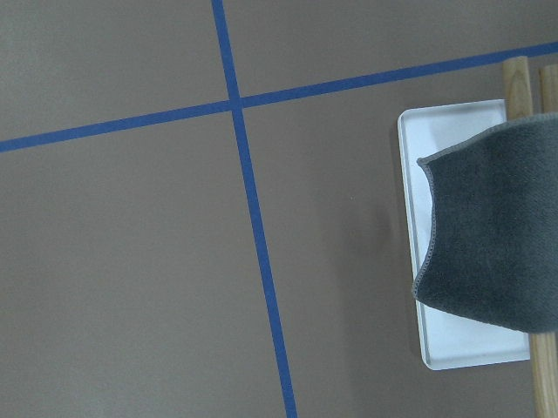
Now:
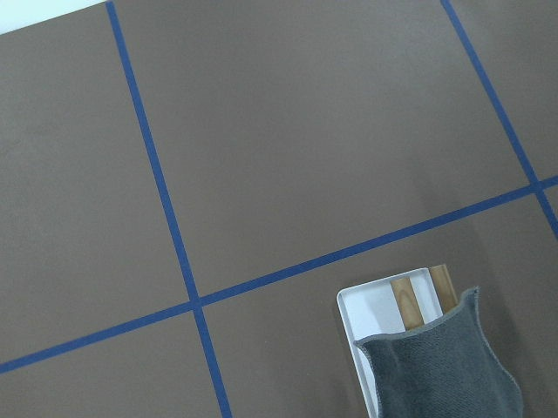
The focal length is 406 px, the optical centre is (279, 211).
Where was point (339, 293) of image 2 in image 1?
[402, 114]
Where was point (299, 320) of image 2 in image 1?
[351, 139]
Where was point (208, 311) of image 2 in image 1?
[248, 114]
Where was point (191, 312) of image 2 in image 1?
[229, 112]
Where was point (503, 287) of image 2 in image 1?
out of view
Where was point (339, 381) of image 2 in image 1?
[384, 210]
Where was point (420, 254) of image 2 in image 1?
[503, 86]
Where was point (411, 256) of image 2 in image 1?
[491, 86]
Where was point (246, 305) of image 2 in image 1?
[293, 114]
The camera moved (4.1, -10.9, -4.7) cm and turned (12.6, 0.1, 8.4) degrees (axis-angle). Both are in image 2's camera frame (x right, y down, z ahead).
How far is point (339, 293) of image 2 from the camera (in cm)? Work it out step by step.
Match in image 1: (402, 114)
Lens distortion: small
Corrected for the turn = (402, 114) rotated by (-12.6, -0.1, -8.4) degrees = (389, 189)
Shift in y = 189 − 293 = -104 px
Pixels from centre = 189 − 211 = -22 px
Depth = (focal length × move down − pixels from centre × move ahead) / shift = (406 × (-10.9) − (-22) × (-4.7)) / (-104) = (-4425.4 − 103.4) / (-104) = -4528.8 / (-104) = 43.5 cm
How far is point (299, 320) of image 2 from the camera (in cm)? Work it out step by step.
Match in image 1: (351, 139)
Lens distortion: small
Corrected for the turn = (351, 139) rotated by (-12.6, -0.1, -8.4) degrees = (344, 219)
Shift in y = 219 − 320 = -101 px
Pixels from centre = 219 − 211 = 8 px
Depth = (focal length × move down − pixels from centre × move ahead) / shift = (406 × (-10.9) − 8 × (-4.7)) / (-101) = (-4425.4 − (-37.6)) / (-101) = -4387.8 / (-101) = 43.4 cm
